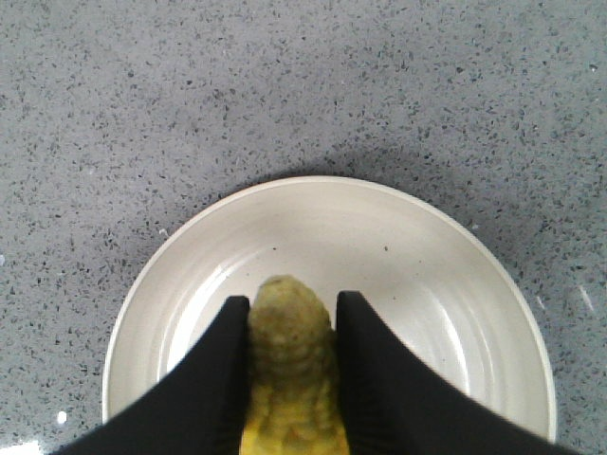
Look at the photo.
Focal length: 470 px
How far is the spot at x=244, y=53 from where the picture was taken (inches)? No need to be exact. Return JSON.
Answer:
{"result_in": 10}
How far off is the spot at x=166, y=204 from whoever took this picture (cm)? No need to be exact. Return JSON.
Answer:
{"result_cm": 24}
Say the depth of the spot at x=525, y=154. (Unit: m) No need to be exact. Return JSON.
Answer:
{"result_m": 0.22}
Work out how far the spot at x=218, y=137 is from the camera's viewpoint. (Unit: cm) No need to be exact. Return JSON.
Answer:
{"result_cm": 24}
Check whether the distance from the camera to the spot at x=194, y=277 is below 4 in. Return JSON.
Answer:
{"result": false}
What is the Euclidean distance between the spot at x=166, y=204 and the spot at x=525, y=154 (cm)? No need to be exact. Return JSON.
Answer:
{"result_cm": 18}
